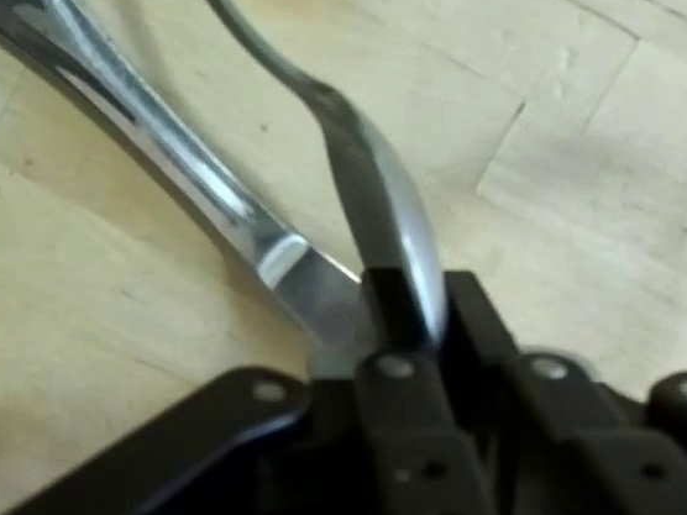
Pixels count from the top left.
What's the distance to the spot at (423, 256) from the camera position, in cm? Around 16.0 centimeters.
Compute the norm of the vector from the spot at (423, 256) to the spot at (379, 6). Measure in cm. Around 7.0 centimeters.
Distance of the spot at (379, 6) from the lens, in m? Around 0.202 meters.
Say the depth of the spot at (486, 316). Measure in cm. Around 15.1 centimeters.
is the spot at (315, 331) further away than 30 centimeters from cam Nope.
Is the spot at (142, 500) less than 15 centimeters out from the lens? Yep.
